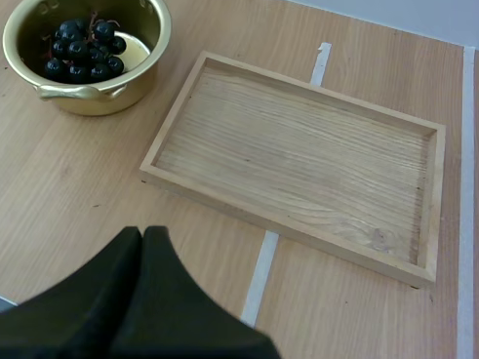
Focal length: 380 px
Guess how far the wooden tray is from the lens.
Approx. 0.367 m.
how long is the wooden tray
Approx. 0.261 m.
